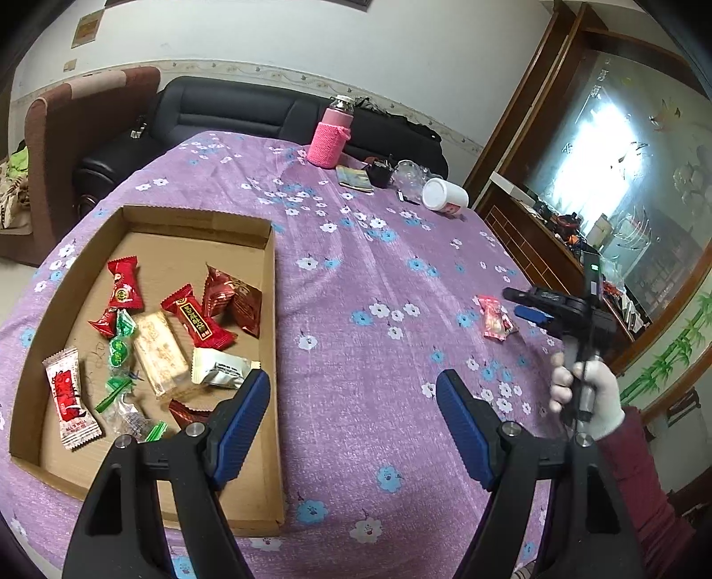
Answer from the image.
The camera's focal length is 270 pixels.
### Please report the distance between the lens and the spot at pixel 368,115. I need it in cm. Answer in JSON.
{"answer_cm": 134.9}

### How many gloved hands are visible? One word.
One

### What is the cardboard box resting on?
The cardboard box is on a purple floral cloth.

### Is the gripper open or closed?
It is open.

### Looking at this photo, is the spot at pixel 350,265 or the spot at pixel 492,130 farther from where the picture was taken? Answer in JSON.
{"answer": "spot at pixel 492,130"}

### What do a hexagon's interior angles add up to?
The interior angles of a hexagon add up to 720 degrees.

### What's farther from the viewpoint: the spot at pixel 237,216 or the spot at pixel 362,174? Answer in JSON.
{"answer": "spot at pixel 362,174"}

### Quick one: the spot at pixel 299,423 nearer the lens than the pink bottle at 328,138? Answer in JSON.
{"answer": true}

